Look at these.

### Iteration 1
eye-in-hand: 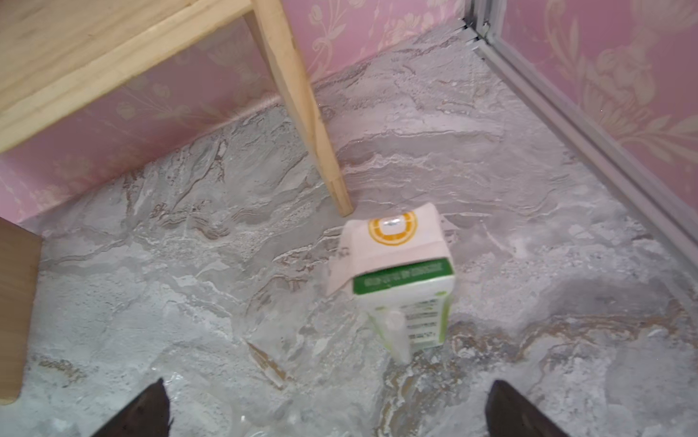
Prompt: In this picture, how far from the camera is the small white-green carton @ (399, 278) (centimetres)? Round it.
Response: The estimated depth of the small white-green carton @ (399, 278) from the camera is 14 cm.

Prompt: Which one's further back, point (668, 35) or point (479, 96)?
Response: Of point (668, 35) and point (479, 96), the more distant from the viewpoint is point (479, 96).

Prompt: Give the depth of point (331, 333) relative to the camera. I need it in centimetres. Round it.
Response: Point (331, 333) has a depth from the camera of 28 cm.


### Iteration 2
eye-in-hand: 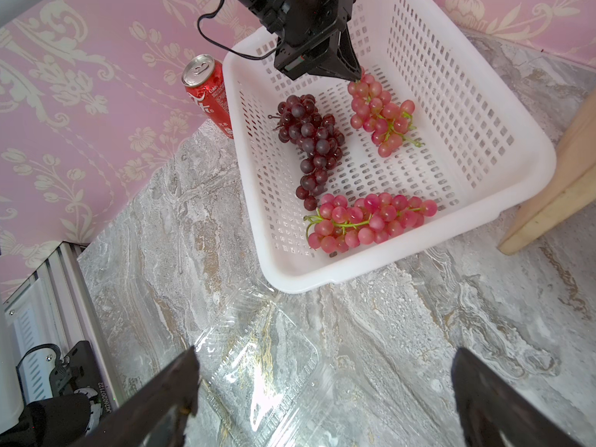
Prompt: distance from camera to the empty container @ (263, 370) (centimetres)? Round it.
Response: The camera depth at the empty container @ (263, 370) is 32 cm.

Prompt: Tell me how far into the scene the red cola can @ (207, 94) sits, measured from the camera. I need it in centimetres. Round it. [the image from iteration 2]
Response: From the look of it, the red cola can @ (207, 94) is 37 cm from the camera.

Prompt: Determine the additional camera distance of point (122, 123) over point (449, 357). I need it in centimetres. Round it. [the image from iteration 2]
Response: The distance from the camera to point (122, 123) exceeds that to point (449, 357) by 24 cm.


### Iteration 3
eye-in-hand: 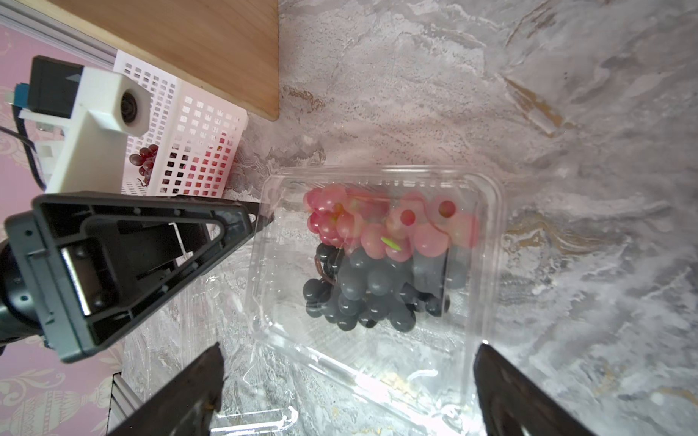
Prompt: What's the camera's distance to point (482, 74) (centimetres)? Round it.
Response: Seen from the camera, point (482, 74) lies at a depth of 19 cm.


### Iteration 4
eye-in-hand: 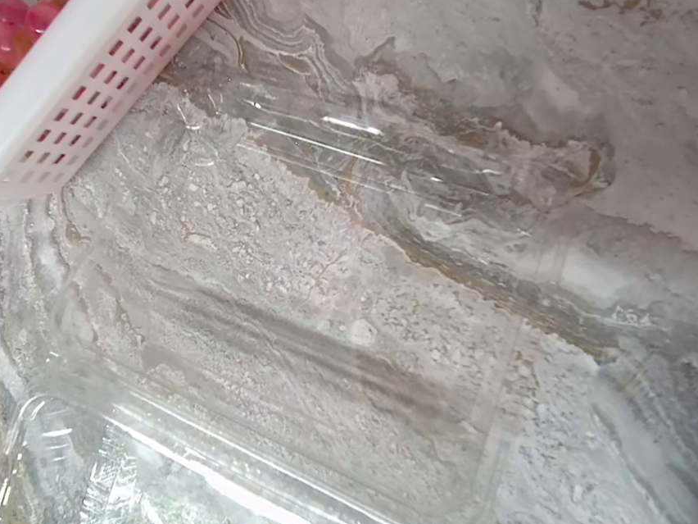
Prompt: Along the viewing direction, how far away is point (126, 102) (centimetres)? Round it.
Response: Point (126, 102) sits 24 cm from the camera.


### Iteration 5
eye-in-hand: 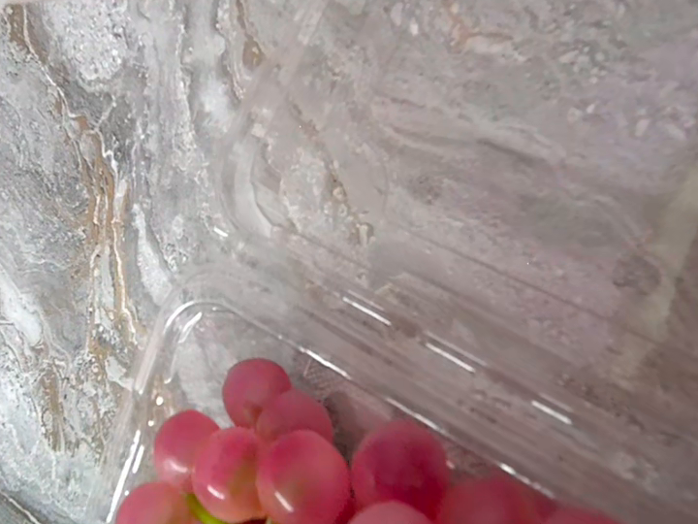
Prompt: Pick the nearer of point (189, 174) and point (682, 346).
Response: Between point (189, 174) and point (682, 346), the lens is nearest to point (682, 346).

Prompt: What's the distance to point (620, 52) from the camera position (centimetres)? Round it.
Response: Relative to the camera, point (620, 52) sits at a depth of 16 cm.

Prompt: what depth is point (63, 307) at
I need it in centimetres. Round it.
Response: The camera is separated from point (63, 307) by 24 cm.

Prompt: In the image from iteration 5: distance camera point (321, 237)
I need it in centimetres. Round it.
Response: The camera sees point (321, 237) at a depth of 19 cm.

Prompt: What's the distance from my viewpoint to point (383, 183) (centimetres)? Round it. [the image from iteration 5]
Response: Point (383, 183) is at a depth of 19 cm.

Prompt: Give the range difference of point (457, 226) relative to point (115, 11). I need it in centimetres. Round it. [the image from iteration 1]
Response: The depth of point (457, 226) minus the depth of point (115, 11) comes out to 14 cm.

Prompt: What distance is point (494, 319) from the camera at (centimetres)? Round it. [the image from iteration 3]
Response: The distance between the lens and point (494, 319) is 17 cm.

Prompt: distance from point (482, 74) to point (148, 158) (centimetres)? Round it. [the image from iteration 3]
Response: The straight-line distance between point (482, 74) and point (148, 158) is 51 cm.

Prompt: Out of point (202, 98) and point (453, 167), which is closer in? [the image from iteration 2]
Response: Weighing point (202, 98) against point (453, 167) for camera distance, the nearer is point (453, 167).

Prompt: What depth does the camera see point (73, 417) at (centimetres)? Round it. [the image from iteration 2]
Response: From where the picture was taken, point (73, 417) is about 36 cm away.

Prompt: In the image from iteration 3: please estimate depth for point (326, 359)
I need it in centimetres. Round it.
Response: The estimated depth of point (326, 359) from the camera is 25 cm.

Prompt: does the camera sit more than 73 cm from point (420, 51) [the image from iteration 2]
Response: no

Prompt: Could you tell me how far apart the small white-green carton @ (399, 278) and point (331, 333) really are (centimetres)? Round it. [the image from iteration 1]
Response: The real-world distance between the small white-green carton @ (399, 278) and point (331, 333) is approximately 16 cm.

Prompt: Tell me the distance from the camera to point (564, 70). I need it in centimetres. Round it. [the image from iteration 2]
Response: The estimated depth of point (564, 70) from the camera is 30 cm.

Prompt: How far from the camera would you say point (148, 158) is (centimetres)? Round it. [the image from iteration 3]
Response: The camera is separated from point (148, 158) by 44 cm.

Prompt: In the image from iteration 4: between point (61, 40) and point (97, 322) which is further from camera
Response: Between point (97, 322) and point (61, 40), the one that lies farther from the camera is point (97, 322).

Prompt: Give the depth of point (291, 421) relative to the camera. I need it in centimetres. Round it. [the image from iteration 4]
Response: The distance from the camera to point (291, 421) comes out to 24 cm.

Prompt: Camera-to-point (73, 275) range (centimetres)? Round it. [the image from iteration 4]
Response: Point (73, 275) sits 25 cm from the camera.

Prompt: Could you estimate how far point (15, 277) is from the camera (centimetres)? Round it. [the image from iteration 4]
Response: The camera is separated from point (15, 277) by 26 cm.

